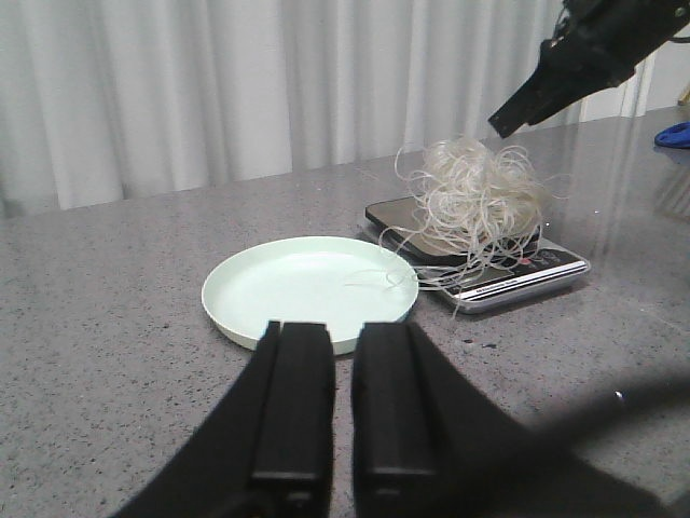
Measured from the camera, the point at (418, 379) is 9.3 centimetres away.
Along the camera's viewing axis, the point at (273, 303) is 45.8 centimetres out.
From the lens, the point at (311, 218) is about 65.3 centimetres away.
Of the point at (270, 239) and the point at (617, 130), the one sitting further away is the point at (617, 130).
The range from the camera to the point at (258, 30) is 73.6 centimetres.
The point at (105, 77) sits 68.5 centimetres from the camera.
Measured in 3D, the distance from the point at (311, 218) to the point at (617, 130) is 71.0 centimetres.
